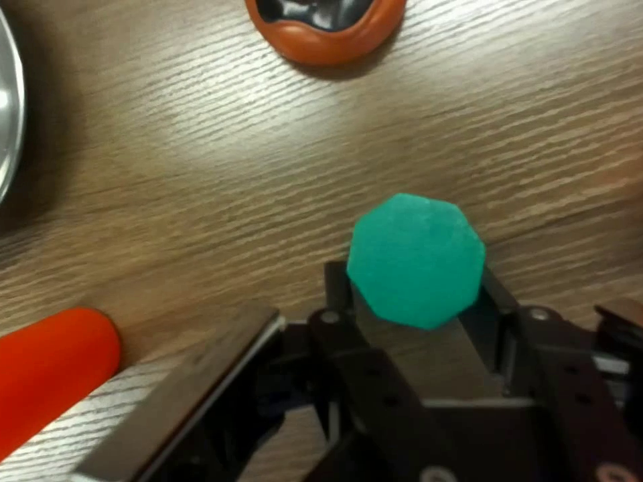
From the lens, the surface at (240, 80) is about 196 millimeters away.
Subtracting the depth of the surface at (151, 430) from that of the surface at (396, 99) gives 100 millimeters.
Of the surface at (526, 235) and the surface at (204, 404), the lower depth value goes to the surface at (204, 404).
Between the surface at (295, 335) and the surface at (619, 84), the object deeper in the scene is the surface at (619, 84).
